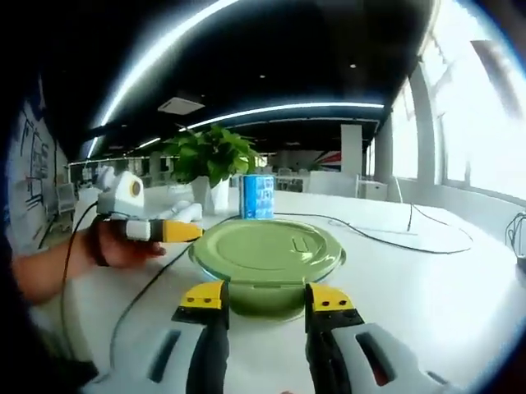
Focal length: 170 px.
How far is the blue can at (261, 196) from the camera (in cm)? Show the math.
Physical span ≈ 10.4 cm
Edges: (240, 196), (274, 196)
Apparent span = 274 - 240 = 34 px
Depth = focal length * physical span / apparent span = 170 * 10.4 / 34 = 52.0 cm
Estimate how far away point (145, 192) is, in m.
1.06
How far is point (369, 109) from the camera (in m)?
3.52
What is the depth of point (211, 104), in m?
3.50
